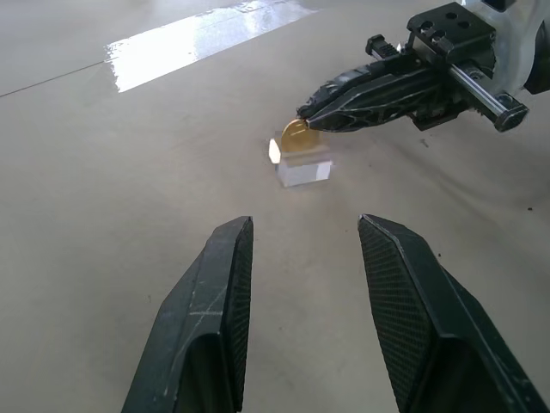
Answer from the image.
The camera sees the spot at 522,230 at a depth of 207 millimetres.
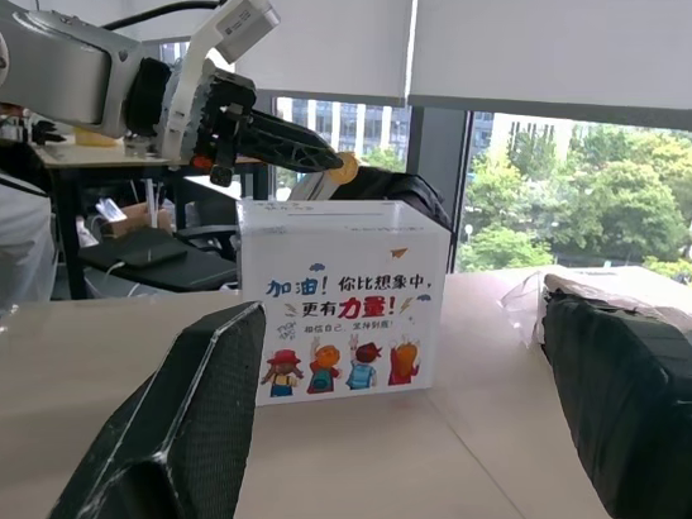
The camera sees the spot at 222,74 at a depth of 315 millimetres.
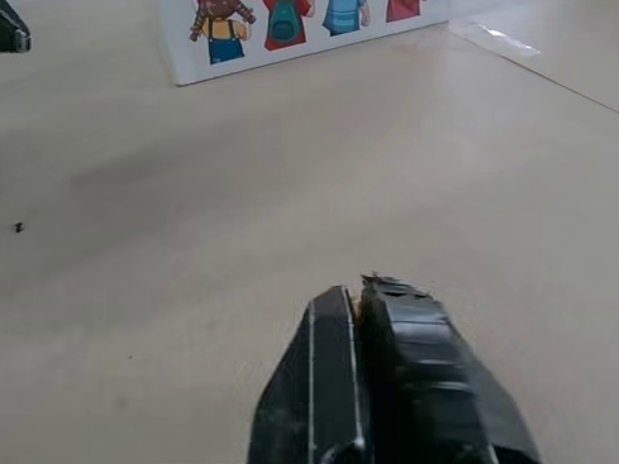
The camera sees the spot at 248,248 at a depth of 157 millimetres.
